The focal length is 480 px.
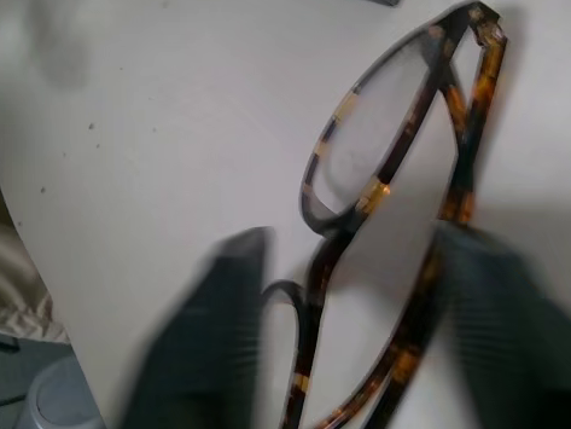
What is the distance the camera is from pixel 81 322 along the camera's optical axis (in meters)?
0.188

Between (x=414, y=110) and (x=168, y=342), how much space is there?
0.253 feet

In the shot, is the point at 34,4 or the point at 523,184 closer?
the point at 523,184

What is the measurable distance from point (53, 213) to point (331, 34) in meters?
0.146

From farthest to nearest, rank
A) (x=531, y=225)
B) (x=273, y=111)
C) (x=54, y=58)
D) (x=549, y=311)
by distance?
(x=54, y=58), (x=273, y=111), (x=531, y=225), (x=549, y=311)

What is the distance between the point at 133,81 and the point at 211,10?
4.7 centimetres

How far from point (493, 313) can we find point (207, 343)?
43mm

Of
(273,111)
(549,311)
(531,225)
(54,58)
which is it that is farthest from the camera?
(54,58)

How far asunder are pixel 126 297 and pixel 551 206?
139mm

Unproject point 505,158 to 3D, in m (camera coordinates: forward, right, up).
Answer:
(0.105, 0.049, 0.013)

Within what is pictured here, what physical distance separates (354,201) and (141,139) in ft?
0.344

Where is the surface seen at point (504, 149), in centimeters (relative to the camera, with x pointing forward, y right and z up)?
(10.5, 5.0, 1.5)

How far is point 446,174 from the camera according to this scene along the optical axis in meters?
0.111

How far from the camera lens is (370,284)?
0.117 meters

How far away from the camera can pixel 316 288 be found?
0.395 ft

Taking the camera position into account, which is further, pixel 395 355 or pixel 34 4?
pixel 34 4

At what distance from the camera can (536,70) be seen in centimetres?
10.5

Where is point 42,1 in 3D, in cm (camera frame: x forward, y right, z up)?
(27.9, -14.2, 12.4)

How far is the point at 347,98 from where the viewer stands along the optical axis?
0.135 metres

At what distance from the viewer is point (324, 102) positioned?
5.54 inches

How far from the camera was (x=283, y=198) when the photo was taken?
141 millimetres

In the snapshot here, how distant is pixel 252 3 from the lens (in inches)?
6.72

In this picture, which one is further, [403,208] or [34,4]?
[34,4]
